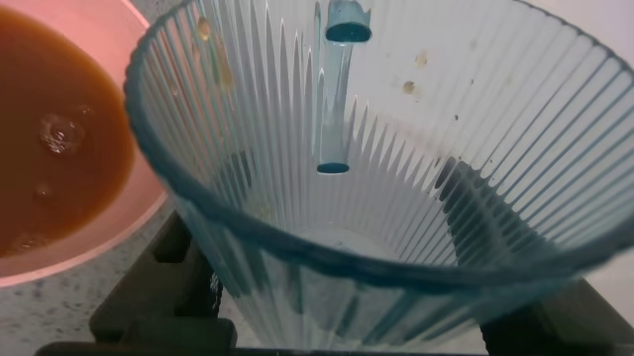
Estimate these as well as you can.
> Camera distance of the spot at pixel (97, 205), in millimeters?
about 160 mm
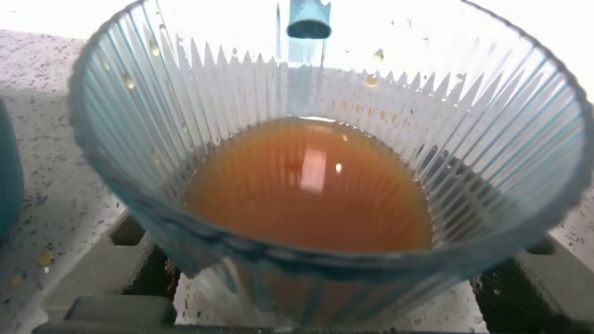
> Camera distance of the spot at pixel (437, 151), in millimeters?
about 122 mm
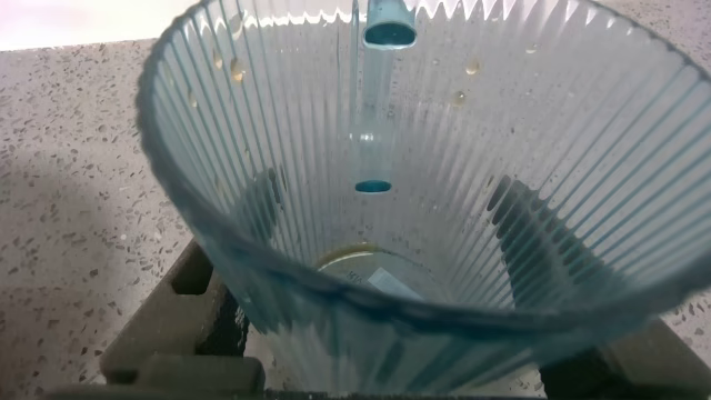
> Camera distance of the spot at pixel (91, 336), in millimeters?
about 130 mm
